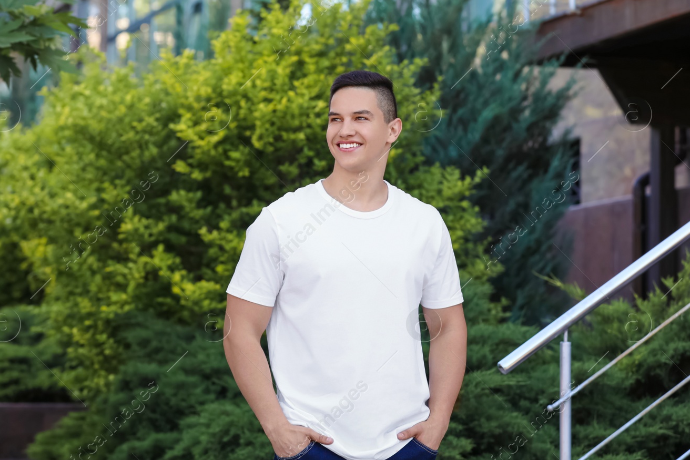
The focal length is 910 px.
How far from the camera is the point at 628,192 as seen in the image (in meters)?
10.4

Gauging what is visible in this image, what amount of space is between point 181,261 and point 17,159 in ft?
14.5

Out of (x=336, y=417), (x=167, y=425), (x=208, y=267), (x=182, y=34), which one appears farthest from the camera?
(x=182, y=34)

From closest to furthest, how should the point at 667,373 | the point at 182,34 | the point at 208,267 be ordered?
1. the point at 667,373
2. the point at 208,267
3. the point at 182,34

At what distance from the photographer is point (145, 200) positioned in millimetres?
7523

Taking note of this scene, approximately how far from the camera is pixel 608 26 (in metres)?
7.92

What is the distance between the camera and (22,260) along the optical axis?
11679 millimetres

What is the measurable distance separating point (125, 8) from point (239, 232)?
1439cm

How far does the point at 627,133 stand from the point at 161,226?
569 centimetres

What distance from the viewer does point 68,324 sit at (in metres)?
8.05

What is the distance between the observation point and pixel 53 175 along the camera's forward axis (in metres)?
8.59

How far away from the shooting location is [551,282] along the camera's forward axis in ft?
20.9

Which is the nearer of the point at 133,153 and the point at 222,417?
the point at 222,417

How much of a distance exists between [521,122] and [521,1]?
1.27 meters

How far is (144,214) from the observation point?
24.6ft

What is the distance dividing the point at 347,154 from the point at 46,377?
692cm

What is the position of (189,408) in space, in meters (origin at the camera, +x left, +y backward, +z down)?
(1.04, -6.08, 1.19)

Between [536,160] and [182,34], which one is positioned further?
[182,34]

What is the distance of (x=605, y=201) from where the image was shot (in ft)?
34.5

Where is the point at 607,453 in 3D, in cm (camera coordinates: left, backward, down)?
(-135, -475, 115)

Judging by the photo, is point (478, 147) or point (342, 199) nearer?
point (342, 199)

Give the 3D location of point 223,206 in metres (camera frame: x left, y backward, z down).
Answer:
(0.97, -7.22, -0.18)

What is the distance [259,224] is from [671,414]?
10.0ft
